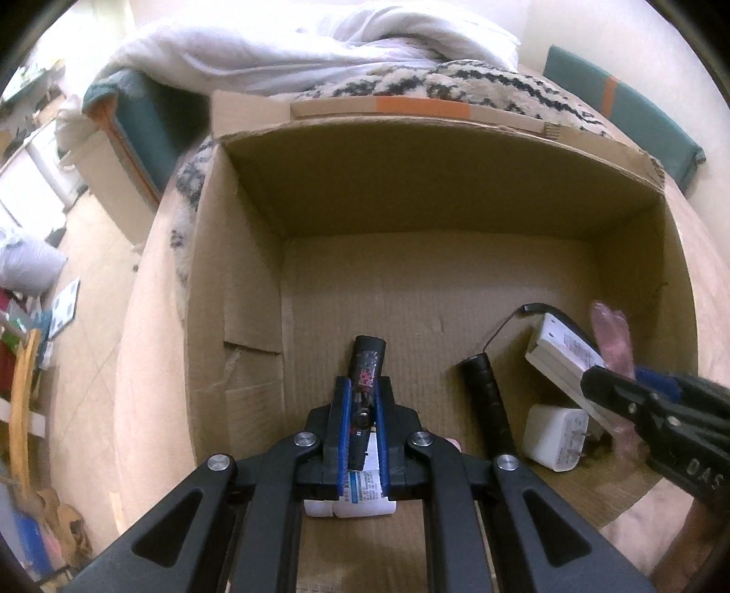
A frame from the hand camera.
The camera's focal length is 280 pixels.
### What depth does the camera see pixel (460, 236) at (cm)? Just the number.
19.3

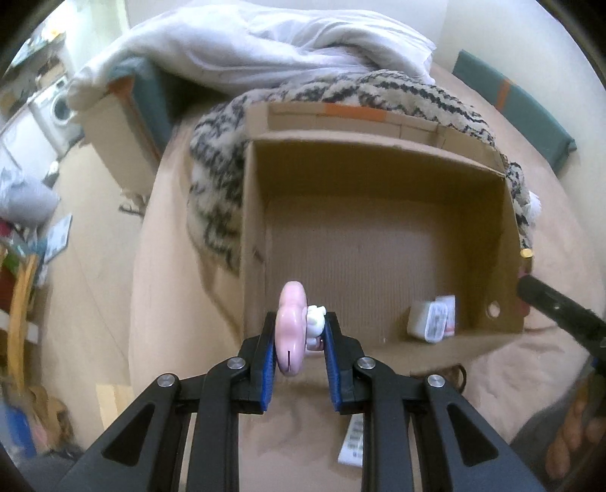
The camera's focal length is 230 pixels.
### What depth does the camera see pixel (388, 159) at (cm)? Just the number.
19.1

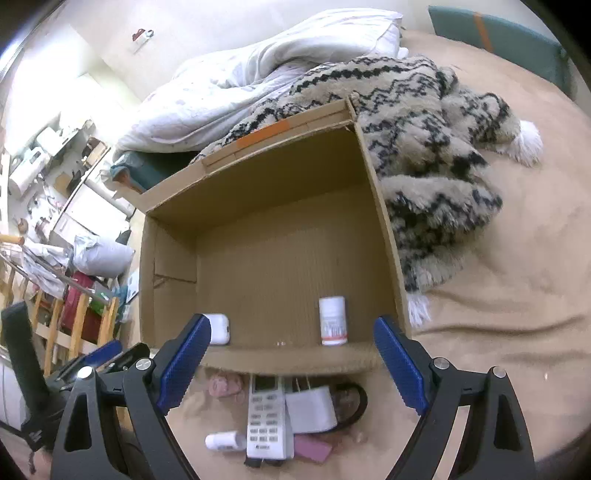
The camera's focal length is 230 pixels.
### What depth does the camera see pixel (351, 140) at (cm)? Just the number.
17.8

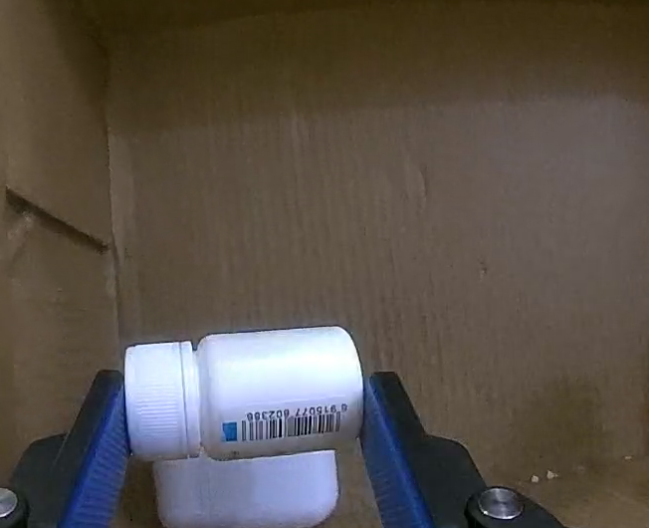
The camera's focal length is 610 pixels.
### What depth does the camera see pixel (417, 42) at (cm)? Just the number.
21.0

